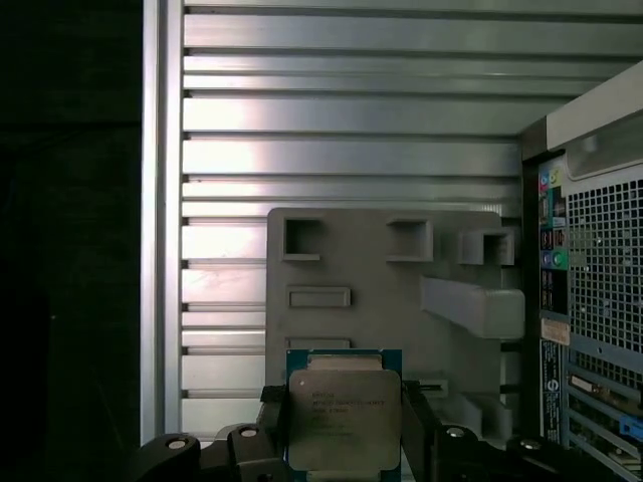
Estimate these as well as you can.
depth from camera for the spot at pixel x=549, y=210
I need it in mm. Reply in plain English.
The spot at pixel x=549, y=210 is at a depth of 346 millimetres.
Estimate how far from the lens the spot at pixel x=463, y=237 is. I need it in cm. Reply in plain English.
The spot at pixel x=463, y=237 sits 36.1 centimetres from the camera.
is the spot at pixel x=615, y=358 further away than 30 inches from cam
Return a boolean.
False
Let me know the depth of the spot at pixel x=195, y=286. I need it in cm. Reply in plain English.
The spot at pixel x=195, y=286 has a depth from the camera of 36.8 centimetres.
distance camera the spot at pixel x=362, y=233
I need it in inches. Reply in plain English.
Seen from the camera, the spot at pixel x=362, y=233 lies at a depth of 14.4 inches.
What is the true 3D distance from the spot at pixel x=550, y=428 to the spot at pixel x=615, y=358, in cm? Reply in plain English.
In the real scene, the spot at pixel x=550, y=428 and the spot at pixel x=615, y=358 are separated by 12.6 centimetres, point to point.
